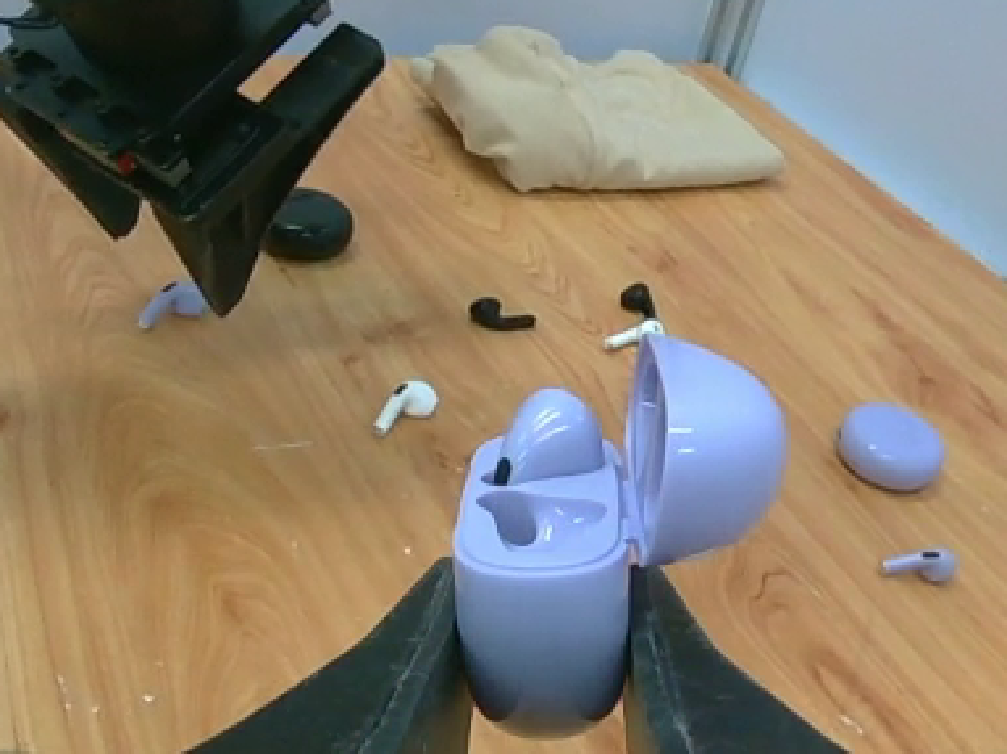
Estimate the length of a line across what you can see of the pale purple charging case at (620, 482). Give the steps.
Physical span: about 4.7 cm
Endpoints: (469, 675), (719, 356)
Apparent span = sqrt((719 - 469)^2 + (675 - 356)^2) = 405 px
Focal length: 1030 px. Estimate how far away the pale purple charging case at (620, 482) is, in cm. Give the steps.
Depth = focal length * physical span / apparent span = 1030 * 4.7 / 405 = 12.0 cm
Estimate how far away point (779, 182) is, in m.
0.718
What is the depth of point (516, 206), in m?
0.599
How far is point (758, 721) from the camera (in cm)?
8.9
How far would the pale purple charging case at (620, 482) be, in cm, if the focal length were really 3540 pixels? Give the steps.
Depth = focal length * physical span / apparent span = 3540 * 4.7 / 405 = 41.1 cm
